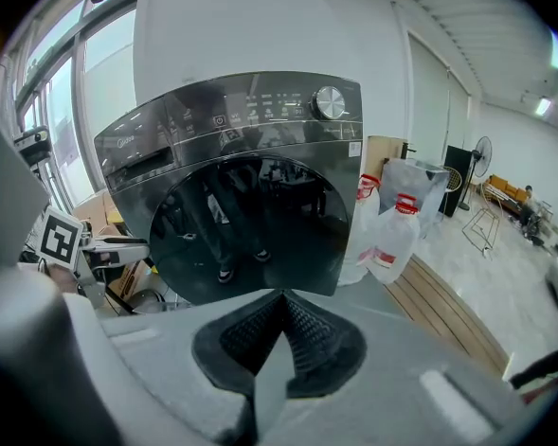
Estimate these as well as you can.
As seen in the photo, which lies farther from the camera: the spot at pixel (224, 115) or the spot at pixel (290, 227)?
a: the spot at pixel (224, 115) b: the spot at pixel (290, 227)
b

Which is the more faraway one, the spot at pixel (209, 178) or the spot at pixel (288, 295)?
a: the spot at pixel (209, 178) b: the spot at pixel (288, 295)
a

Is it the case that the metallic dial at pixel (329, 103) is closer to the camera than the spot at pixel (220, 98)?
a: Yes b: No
b

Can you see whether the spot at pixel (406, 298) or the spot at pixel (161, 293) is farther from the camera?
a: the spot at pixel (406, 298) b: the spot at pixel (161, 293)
b

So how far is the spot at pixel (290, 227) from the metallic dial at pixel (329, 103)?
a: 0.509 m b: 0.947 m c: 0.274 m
c

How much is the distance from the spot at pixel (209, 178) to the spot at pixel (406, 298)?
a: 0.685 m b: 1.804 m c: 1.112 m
c

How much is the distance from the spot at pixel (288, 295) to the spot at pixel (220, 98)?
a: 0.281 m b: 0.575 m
a

